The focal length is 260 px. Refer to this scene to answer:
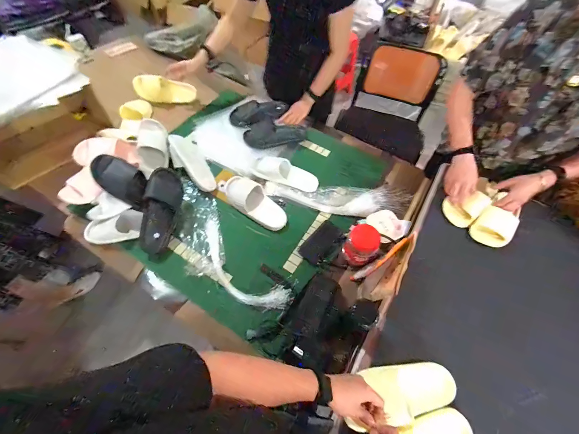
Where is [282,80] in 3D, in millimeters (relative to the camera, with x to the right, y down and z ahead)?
(-30, -589, 1124)

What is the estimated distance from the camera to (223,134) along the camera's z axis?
1.128m

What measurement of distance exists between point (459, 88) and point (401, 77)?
1.432m

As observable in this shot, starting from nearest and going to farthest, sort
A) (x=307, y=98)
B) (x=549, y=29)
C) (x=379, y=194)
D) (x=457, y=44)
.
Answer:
1. (x=549, y=29)
2. (x=379, y=194)
3. (x=307, y=98)
4. (x=457, y=44)

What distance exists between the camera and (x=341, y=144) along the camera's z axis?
1.125 m

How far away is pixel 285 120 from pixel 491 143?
0.747 m

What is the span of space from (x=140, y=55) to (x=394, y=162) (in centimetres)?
139.3

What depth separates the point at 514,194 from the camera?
802 millimetres

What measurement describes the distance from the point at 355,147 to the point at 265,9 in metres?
0.648

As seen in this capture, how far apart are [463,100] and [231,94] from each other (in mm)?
902

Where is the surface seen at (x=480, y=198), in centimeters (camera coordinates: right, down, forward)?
(58.3, -5.8, 80.4)

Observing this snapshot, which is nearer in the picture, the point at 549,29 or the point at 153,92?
the point at 549,29

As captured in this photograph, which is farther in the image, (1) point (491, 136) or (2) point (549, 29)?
(1) point (491, 136)

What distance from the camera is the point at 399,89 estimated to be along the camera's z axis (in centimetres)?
207.3

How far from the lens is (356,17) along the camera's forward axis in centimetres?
221.8

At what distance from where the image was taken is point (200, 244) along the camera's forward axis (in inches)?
33.82

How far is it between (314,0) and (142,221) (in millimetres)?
940

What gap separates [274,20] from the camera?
1031mm

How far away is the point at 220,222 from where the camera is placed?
915 mm

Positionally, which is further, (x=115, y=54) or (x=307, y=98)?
(x=115, y=54)

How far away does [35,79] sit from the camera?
1.123 m

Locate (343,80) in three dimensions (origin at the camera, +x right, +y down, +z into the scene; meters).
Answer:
(0.445, -1.124, 2.138)

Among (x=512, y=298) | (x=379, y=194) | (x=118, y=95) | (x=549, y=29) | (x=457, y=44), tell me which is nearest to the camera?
(x=549, y=29)
